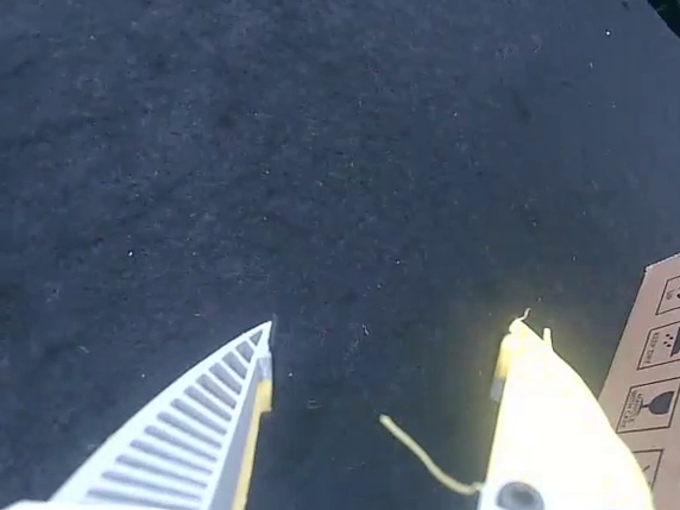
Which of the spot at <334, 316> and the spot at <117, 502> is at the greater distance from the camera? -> The spot at <334, 316>.
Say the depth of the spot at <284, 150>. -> ~207 millimeters.
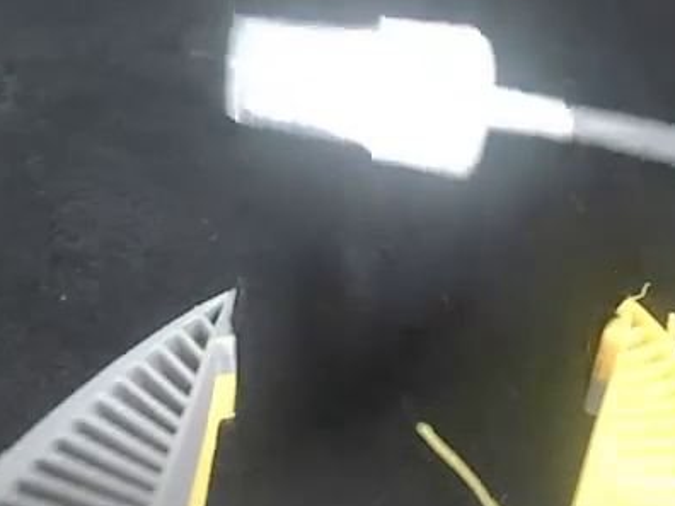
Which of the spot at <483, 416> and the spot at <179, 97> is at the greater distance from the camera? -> The spot at <483, 416>.
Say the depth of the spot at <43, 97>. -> ~137 millimeters.
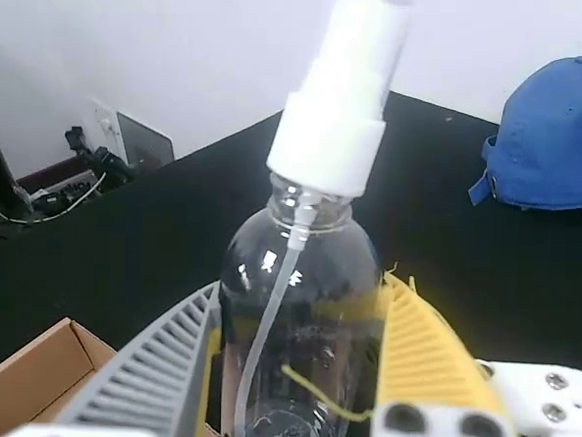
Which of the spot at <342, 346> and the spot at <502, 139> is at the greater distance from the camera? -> The spot at <502, 139>.
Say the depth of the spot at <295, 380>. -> ~121 millimeters.
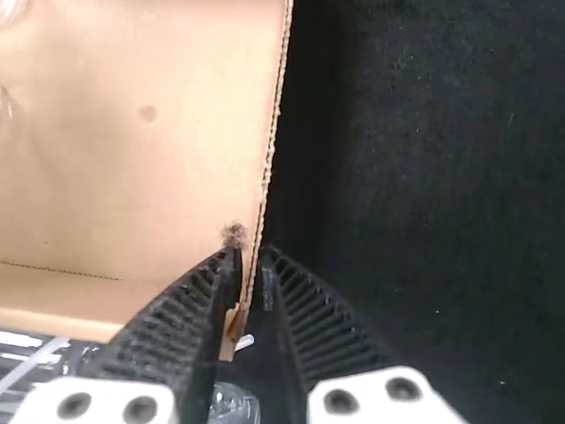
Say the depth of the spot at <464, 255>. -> ~169 millimeters.
